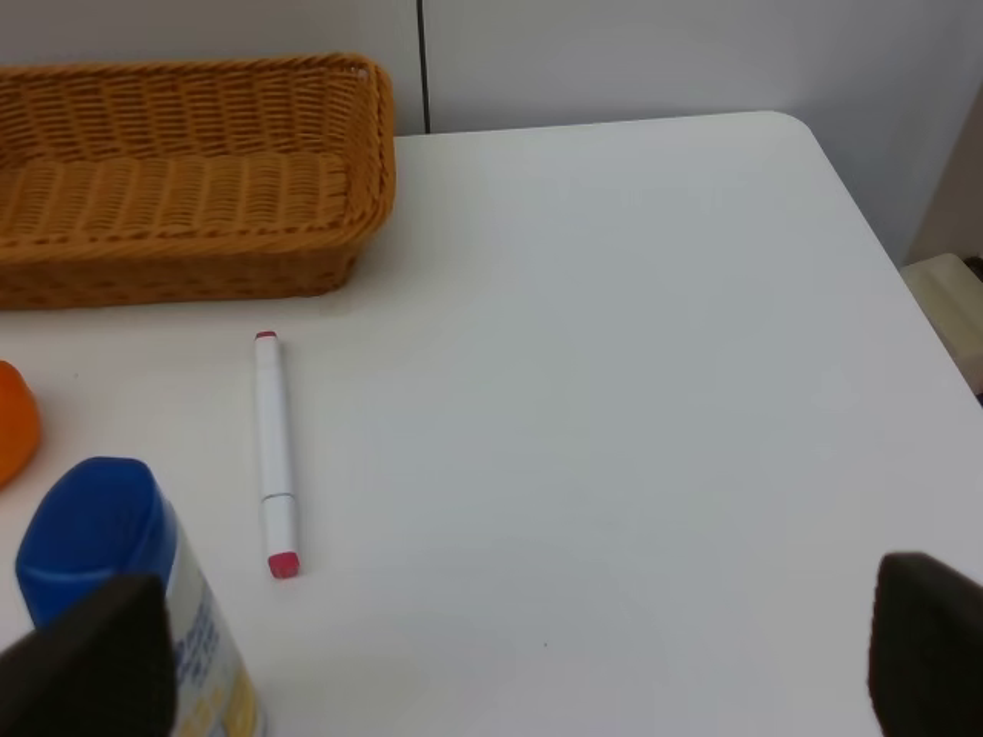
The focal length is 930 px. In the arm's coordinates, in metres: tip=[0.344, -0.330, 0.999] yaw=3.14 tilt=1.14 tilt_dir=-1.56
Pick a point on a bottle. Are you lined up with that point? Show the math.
Bottle: at (103, 522)
Spot straight below the gripper: below the picture
Error right in the picture ~ -0.104 m
Error up in the picture ~ 0.083 m
Picture right, in the arm's axes = (cos(yaw), sin(yaw)) = (cos(3.14), sin(3.14)) = (-1.000, 0.002)
Picture up, in the arm's axes = (-sin(yaw), cos(yaw)) = (-0.002, -1.000)
Move = error right * picture right + error up * picture up = -0.104 * (-1.000, 0.002) + 0.083 * (-0.002, -1.000) = (0.104, -0.083) m
Target = tip + move = (0.344, -0.330) + (0.104, -0.083) = (0.448, -0.413) m
Distance to move = sqrt(0.104**2 + (-0.083)**2) = 0.133 m
Lined up (within 0.02 m)? 0.133 >= 0.02, so no
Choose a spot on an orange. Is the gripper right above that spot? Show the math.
Orange: at (19, 410)
Spot straight below the gripper: below the picture
Error right in the picture ~ -0.219 m
Error up in the picture ~ 0.231 m
Picture right, in the arm's axes = (cos(yaw), sin(yaw)) = (cos(3.14), sin(3.14)) = (-1.000, 0.002)
Picture up, in the arm's axes = (-sin(yaw), cos(yaw)) = (-0.002, -1.000)
Move = error right * picture right + error up * picture up = -0.219 * (-1.000, 0.002) + 0.231 * (-0.002, -1.000) = (0.219, -0.231) m
Target = tip + move = (0.344, -0.330) + (0.219, -0.231) = (0.563, -0.561) m
Distance to move = sqrt(0.219**2 + (-0.231)**2) = 0.318 m
Lined up (within 0.02 m)? 0.318 >= 0.02, so no
